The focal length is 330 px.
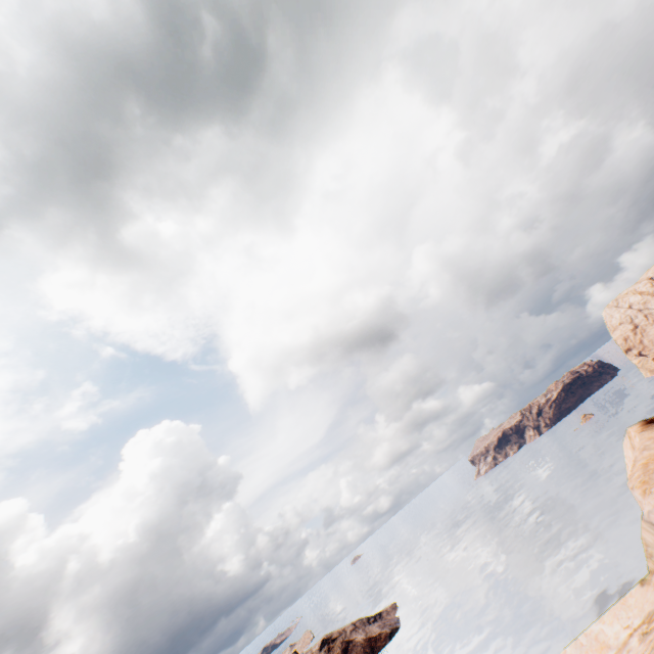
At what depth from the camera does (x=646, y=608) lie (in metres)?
11.7

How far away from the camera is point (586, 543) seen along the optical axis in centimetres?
5897

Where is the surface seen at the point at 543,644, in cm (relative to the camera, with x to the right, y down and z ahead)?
(2997, 4400, 4534)

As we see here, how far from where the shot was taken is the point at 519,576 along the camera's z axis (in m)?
65.5

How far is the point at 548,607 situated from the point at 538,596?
4901mm

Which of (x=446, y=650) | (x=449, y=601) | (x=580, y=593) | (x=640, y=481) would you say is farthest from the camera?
(x=449, y=601)

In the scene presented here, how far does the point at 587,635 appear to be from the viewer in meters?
13.3

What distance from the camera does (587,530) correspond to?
6219 centimetres

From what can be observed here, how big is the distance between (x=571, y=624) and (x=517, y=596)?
1785cm

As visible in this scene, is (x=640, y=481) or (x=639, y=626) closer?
(x=639, y=626)

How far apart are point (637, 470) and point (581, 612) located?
43.7 m

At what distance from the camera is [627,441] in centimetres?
2595

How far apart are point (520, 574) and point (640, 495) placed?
66736 mm

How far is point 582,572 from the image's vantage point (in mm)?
52438

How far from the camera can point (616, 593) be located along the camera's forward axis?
43.8 metres

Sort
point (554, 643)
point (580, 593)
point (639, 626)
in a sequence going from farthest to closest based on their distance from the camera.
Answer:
point (580, 593) > point (554, 643) > point (639, 626)

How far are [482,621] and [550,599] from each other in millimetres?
15678

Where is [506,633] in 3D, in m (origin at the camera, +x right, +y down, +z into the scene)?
(29.24, 49.90, 53.31)

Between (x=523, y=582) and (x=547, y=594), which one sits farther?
(x=523, y=582)

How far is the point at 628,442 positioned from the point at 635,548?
39.7 m

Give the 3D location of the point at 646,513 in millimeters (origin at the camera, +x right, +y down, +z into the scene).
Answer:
(12932, 7552, 13242)

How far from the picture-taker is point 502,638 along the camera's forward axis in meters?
52.9
